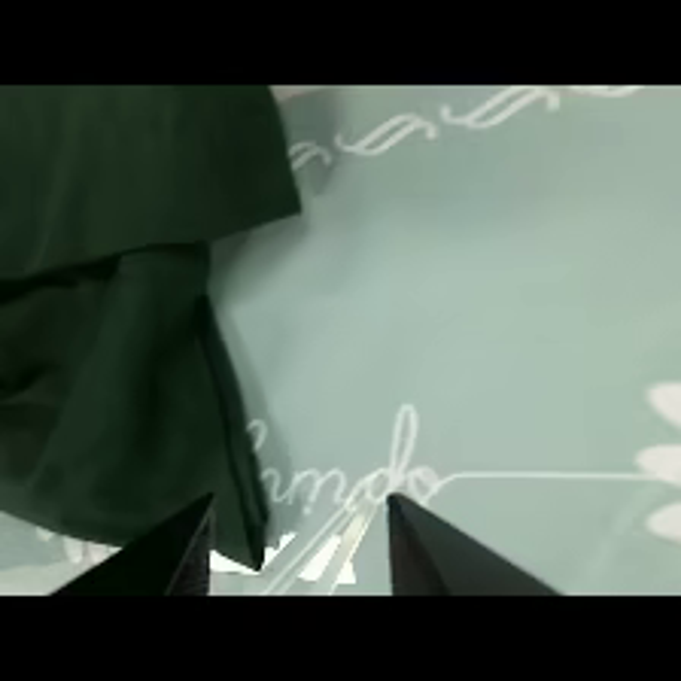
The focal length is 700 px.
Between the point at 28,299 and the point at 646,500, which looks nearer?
the point at 646,500

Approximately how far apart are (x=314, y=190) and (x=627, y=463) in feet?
0.45

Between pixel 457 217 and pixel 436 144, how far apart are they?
23 millimetres

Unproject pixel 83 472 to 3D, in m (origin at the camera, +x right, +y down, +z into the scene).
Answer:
(-0.091, 0.041, 0.300)

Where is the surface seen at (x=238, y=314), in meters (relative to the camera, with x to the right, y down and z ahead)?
(-0.022, -0.025, 0.272)

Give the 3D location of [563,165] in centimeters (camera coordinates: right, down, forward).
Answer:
(7.7, -6.1, 20.0)

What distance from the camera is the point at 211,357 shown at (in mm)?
281

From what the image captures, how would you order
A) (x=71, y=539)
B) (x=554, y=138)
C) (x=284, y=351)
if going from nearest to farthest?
(x=554, y=138)
(x=284, y=351)
(x=71, y=539)

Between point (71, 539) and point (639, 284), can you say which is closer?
point (639, 284)

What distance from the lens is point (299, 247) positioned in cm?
25.0

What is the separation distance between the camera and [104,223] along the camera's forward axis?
10.84 inches

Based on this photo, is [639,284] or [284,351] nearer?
[639,284]

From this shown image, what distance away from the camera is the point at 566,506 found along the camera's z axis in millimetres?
235

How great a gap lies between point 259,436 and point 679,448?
5.97 inches

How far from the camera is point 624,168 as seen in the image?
7.59 inches

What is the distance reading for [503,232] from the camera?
21.4 centimetres

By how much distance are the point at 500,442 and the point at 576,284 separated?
0.06 meters

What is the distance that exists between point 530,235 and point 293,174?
0.266ft

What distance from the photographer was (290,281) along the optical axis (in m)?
0.26

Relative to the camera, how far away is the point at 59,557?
1.237 ft

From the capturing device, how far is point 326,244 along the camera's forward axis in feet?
0.80

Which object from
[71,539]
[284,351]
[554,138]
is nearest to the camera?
[554,138]

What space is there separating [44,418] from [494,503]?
8.06 inches
